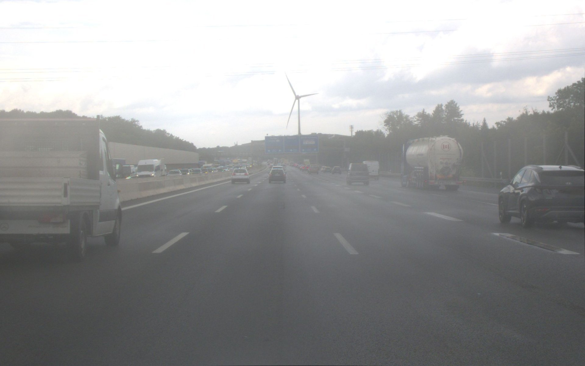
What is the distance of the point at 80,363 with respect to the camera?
827cm

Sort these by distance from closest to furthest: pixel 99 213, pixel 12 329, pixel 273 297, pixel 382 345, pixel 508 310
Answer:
pixel 382 345 < pixel 12 329 < pixel 508 310 < pixel 273 297 < pixel 99 213

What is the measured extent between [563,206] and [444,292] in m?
12.4

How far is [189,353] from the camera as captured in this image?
28.5 feet

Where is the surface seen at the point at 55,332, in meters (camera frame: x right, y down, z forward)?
(-2.20, 1.43, 9.80)

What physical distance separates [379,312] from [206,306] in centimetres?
199

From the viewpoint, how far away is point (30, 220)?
45.0ft

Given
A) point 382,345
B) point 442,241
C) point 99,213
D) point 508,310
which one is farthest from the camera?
point 442,241

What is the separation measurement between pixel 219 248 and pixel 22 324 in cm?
1003

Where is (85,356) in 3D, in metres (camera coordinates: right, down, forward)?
(-1.67, 1.43, 8.52)

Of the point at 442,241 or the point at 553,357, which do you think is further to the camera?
the point at 442,241

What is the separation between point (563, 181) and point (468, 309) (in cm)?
1408

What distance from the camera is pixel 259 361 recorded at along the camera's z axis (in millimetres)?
8336

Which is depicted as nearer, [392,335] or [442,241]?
[392,335]

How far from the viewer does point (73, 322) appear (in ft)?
34.1

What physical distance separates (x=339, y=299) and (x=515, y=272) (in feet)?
13.7

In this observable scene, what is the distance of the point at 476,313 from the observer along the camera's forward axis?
11242 millimetres

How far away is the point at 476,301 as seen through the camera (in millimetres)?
12208

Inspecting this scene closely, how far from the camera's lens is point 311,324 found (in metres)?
10.3

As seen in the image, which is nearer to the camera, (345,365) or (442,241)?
(345,365)

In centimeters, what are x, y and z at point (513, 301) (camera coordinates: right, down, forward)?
(258, 140, 1209)

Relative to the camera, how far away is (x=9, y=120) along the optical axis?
16302mm

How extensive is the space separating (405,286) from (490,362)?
561cm
